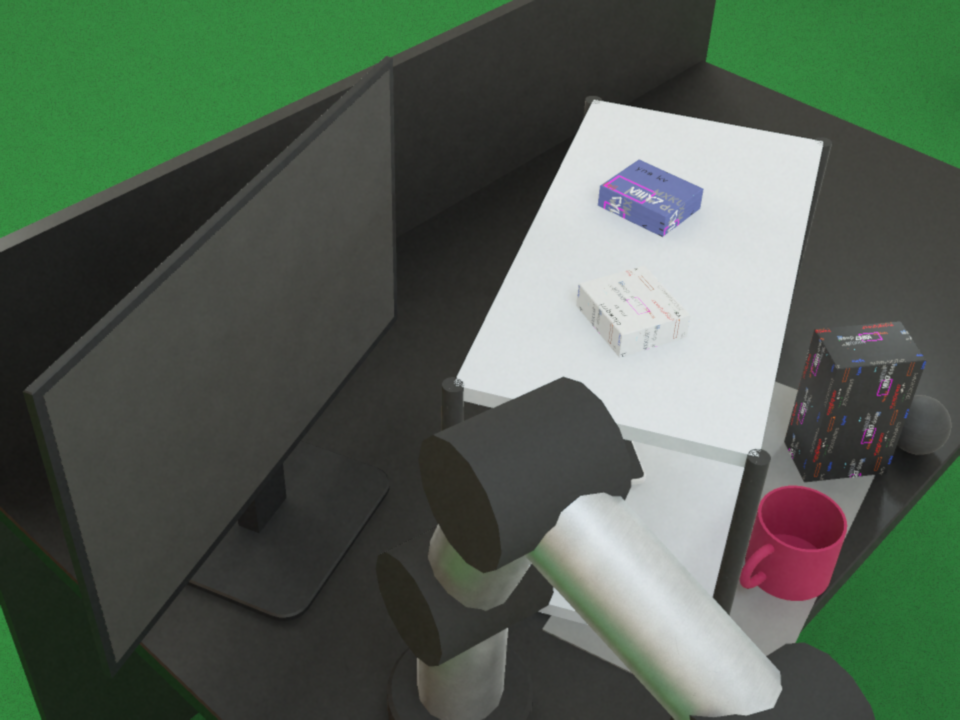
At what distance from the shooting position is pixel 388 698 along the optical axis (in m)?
1.124

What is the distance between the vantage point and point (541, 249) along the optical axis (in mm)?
1226

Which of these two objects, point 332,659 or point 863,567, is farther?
point 863,567

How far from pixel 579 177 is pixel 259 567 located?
522 mm

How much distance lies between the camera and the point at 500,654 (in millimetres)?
1065

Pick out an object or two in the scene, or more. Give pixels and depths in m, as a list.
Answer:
- box [650, 197]: 1.253 m

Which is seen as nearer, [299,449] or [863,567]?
[299,449]

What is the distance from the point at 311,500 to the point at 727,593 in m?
0.454

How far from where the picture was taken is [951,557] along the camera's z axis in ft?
7.137

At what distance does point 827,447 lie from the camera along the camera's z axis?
1.347 metres

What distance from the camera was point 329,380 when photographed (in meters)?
1.318

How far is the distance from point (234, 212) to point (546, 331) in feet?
0.973

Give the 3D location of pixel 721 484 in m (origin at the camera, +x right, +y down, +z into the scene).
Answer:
(0.261, 0.135, 1.353)

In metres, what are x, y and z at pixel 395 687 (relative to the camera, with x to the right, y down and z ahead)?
(-0.076, 0.295, 1.129)

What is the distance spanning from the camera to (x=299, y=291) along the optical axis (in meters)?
1.190

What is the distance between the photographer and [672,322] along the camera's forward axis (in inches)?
43.65

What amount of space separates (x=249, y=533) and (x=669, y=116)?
0.657 meters

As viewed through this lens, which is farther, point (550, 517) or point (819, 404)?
point (819, 404)
